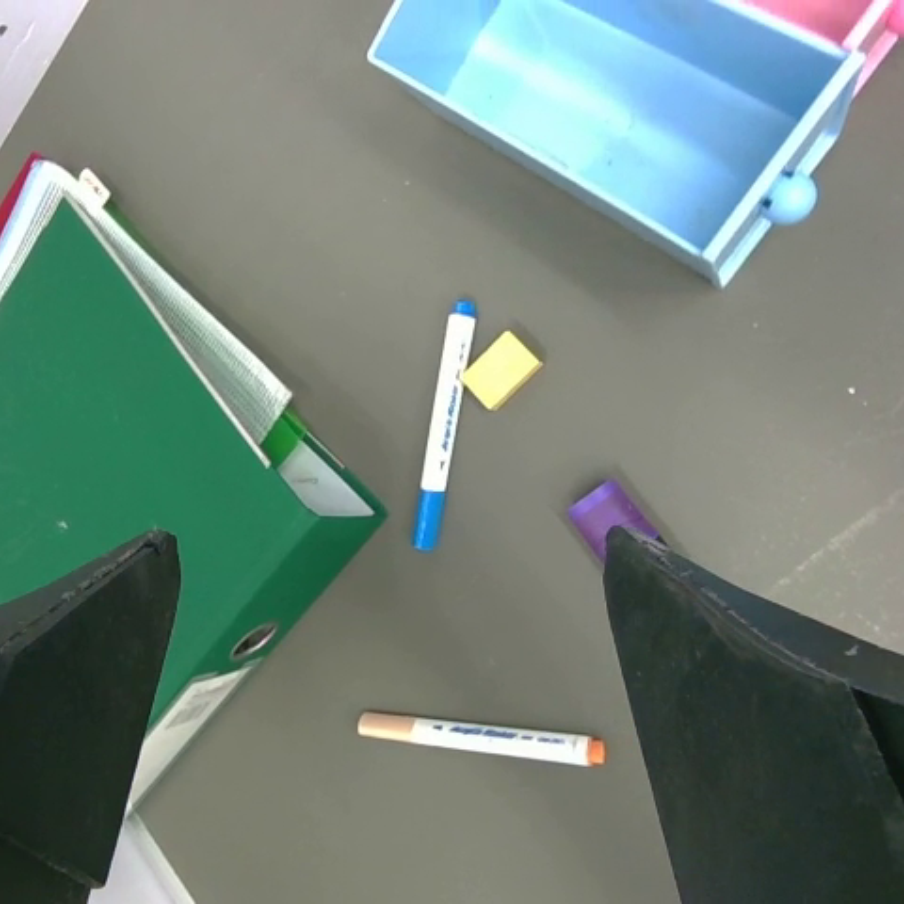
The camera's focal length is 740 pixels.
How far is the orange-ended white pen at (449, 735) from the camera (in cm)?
36.6
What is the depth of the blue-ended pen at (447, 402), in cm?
36.3
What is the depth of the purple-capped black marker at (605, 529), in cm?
32.2
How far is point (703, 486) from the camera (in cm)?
31.9
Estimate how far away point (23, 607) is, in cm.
10.2
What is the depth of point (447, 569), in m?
0.368
